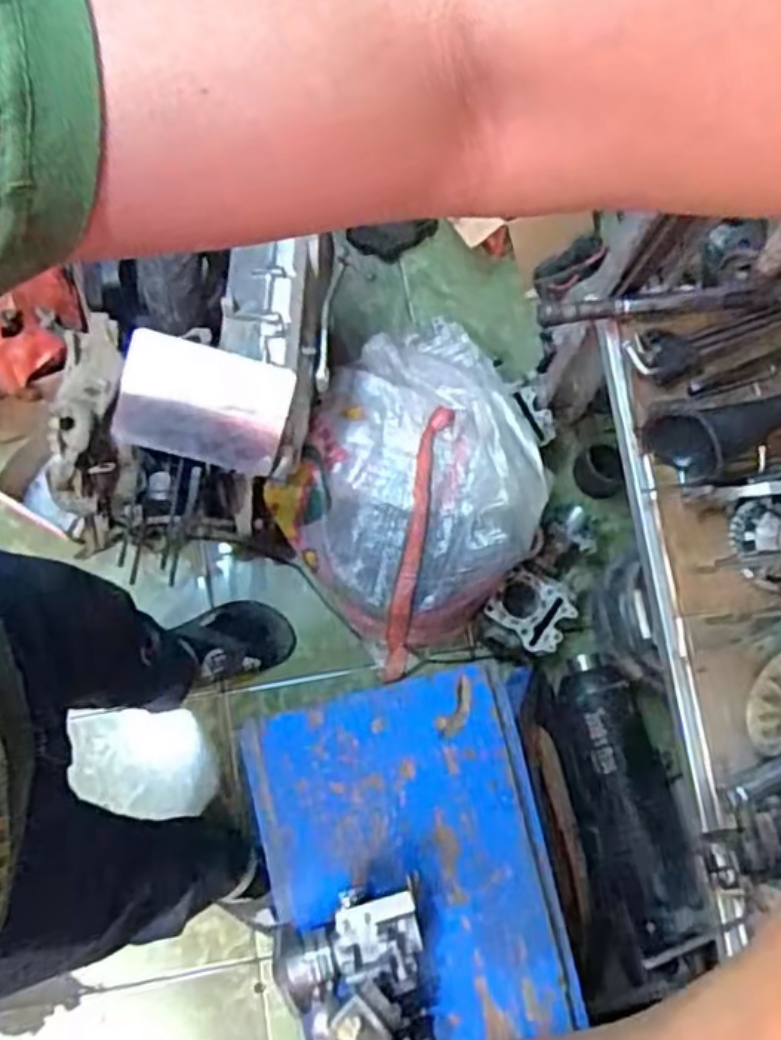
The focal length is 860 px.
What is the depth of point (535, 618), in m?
1.293
